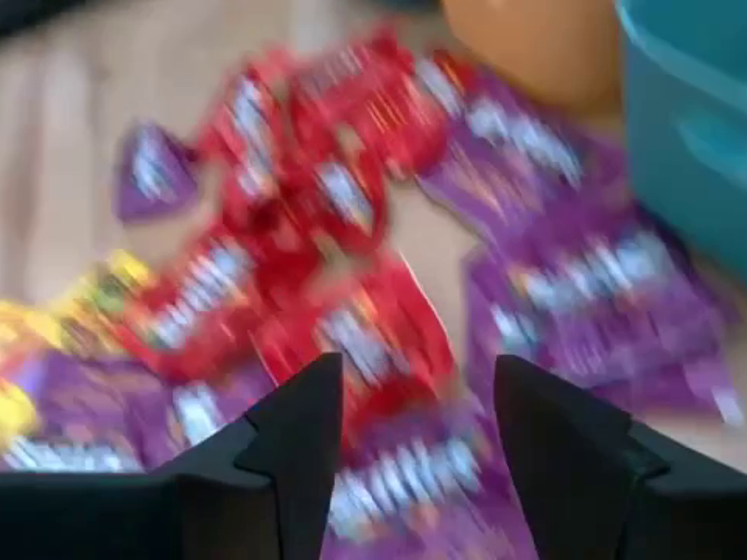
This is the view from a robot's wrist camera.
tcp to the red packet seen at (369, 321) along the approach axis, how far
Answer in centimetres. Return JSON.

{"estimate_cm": 7.8}

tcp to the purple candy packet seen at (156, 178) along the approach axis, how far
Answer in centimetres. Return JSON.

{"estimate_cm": 19.2}

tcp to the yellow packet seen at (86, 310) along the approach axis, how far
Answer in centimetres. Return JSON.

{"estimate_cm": 11.9}

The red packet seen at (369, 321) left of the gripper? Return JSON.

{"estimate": true}

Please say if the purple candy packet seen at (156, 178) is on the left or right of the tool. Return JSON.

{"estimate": "left"}

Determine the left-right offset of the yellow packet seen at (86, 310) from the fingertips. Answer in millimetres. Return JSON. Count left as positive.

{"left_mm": 146}

